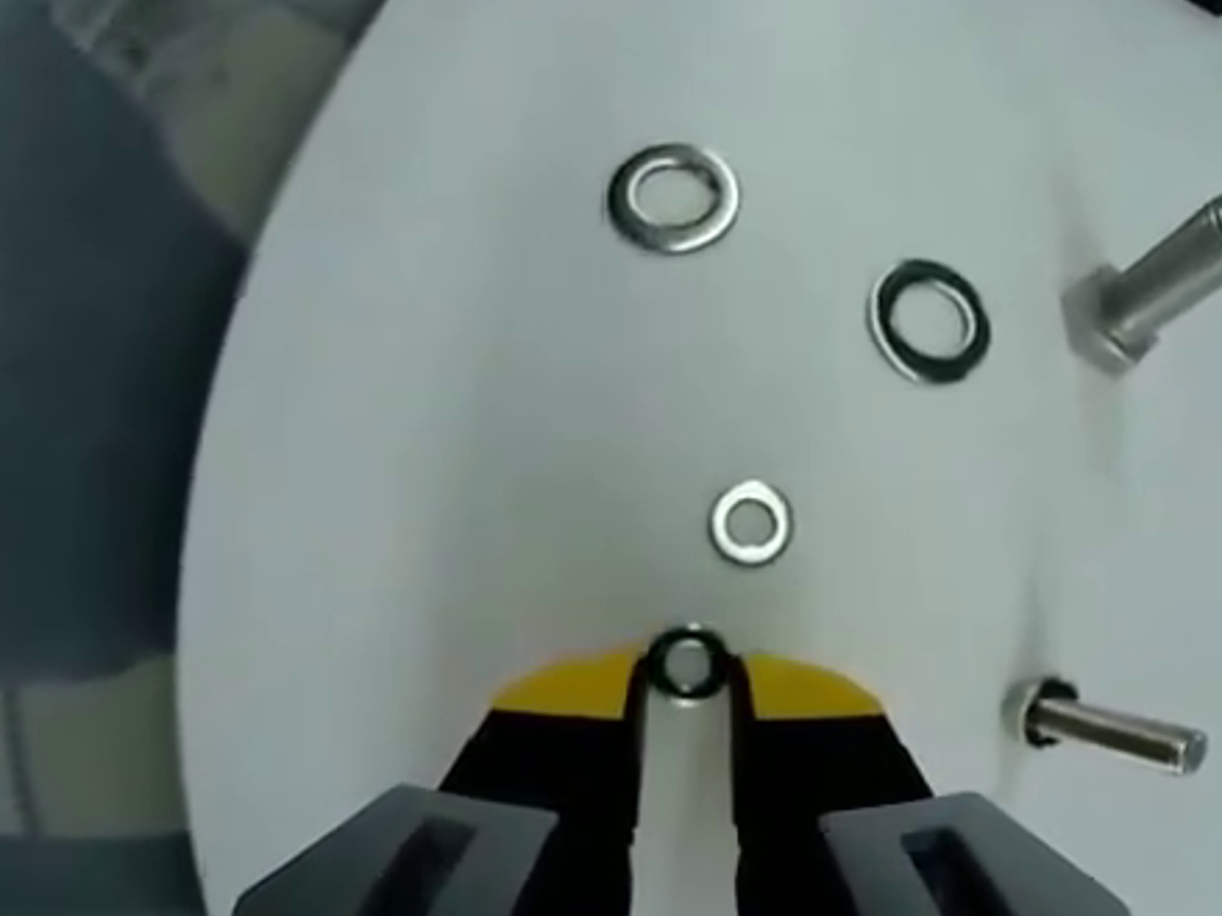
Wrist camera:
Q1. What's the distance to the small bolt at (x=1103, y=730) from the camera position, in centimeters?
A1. 8.0 centimeters

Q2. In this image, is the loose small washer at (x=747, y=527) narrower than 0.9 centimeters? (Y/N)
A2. N

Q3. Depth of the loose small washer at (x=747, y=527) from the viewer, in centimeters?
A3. 12.9 centimeters

